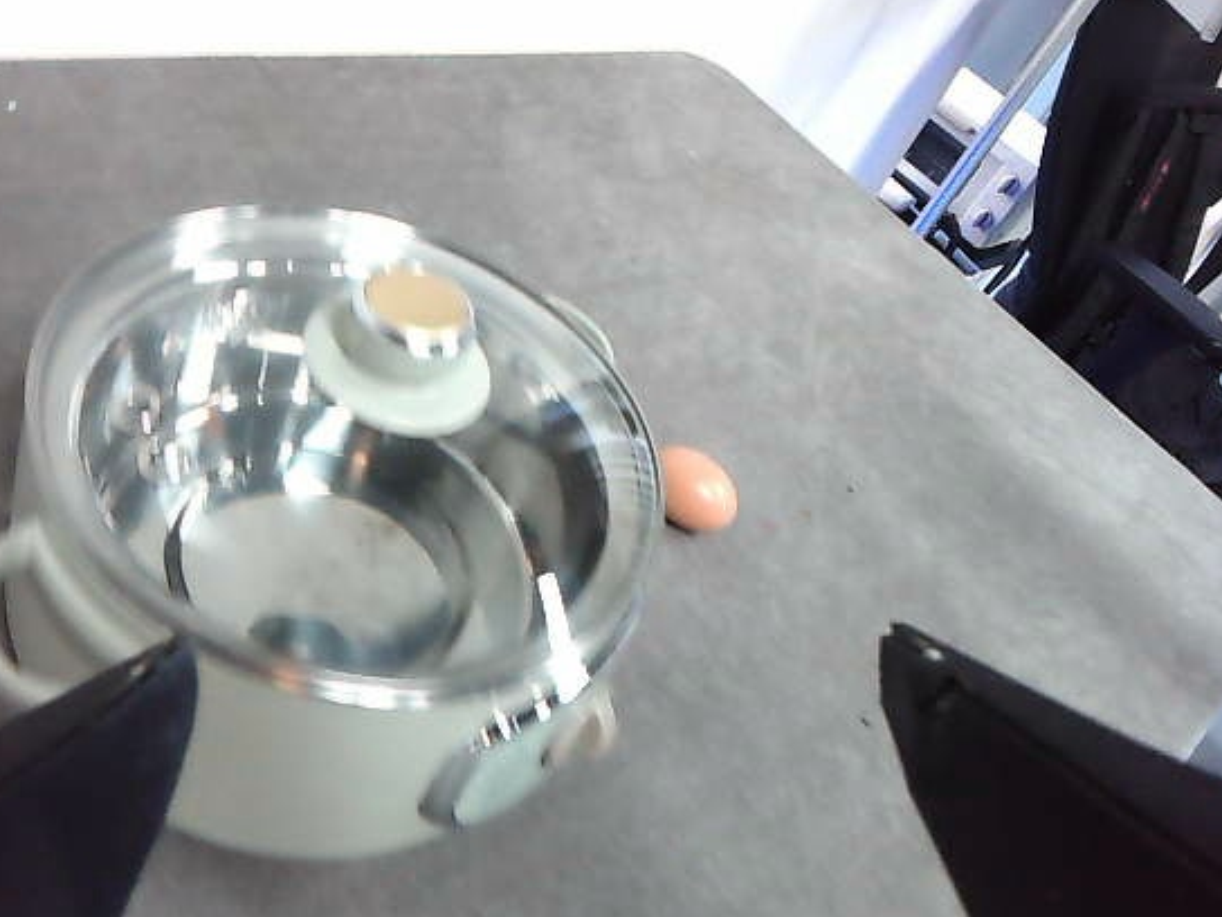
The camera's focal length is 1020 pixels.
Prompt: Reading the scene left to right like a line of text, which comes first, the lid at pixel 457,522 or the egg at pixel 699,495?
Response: the lid

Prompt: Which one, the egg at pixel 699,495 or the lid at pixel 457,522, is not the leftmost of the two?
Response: the egg

